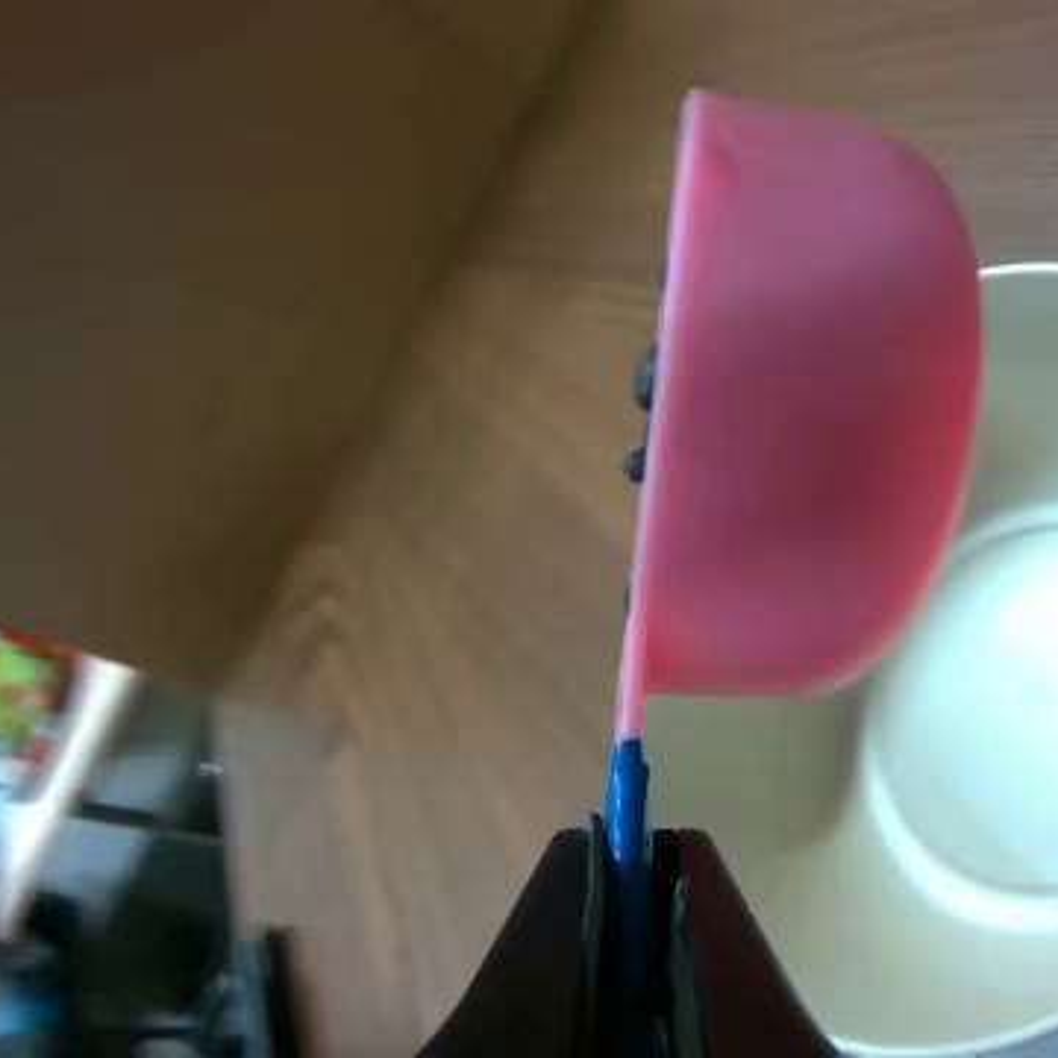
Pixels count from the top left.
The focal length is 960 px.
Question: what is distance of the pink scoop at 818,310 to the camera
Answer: 3.6 inches

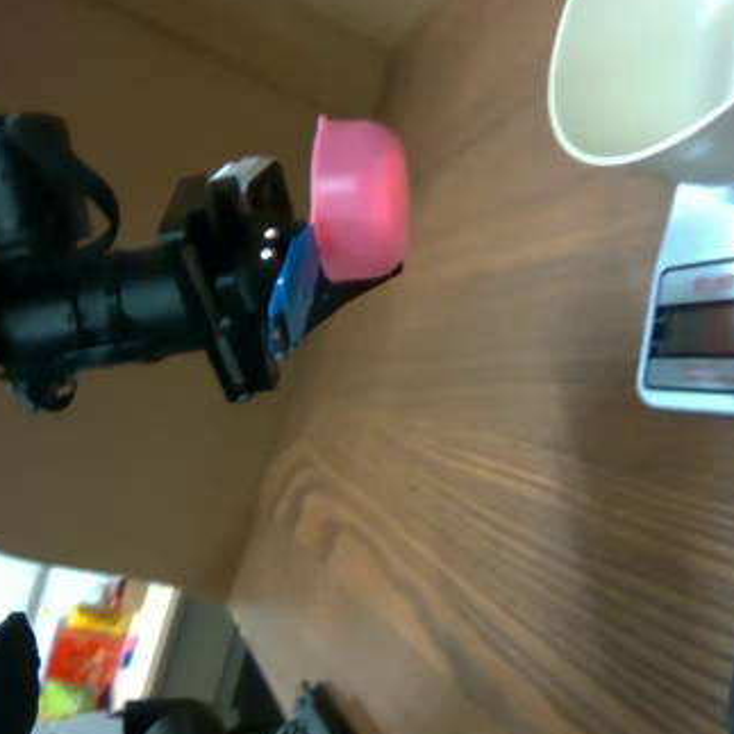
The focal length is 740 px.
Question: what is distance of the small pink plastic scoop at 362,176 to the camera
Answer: 12.1 inches

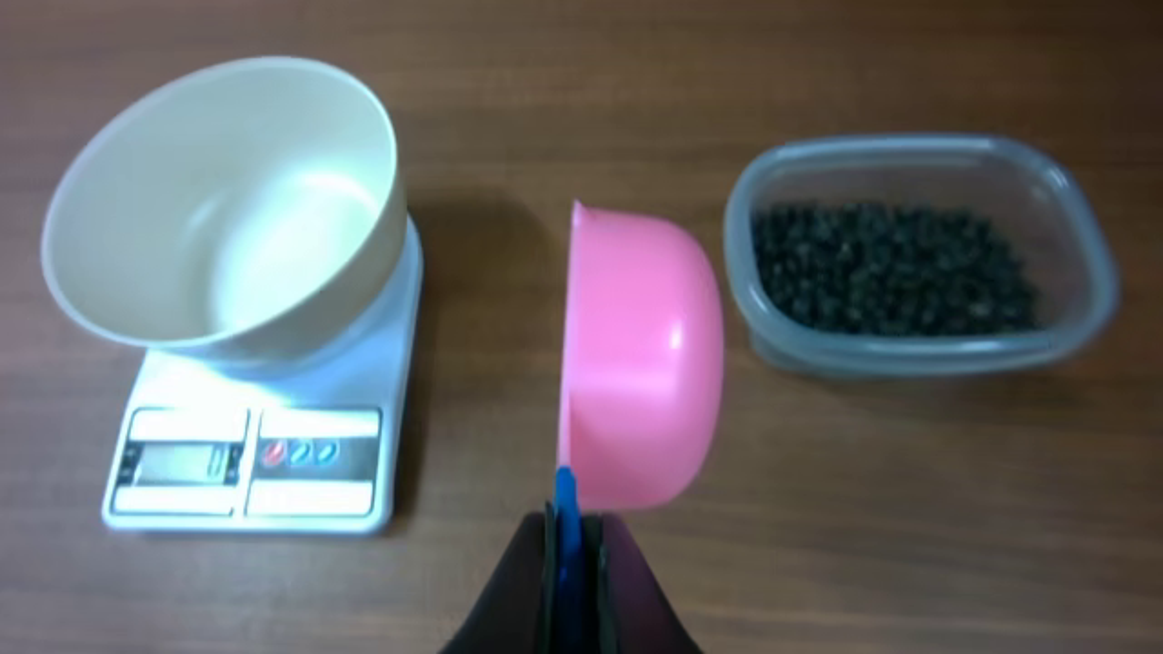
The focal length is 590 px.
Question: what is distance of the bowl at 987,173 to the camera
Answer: 11.5 inches

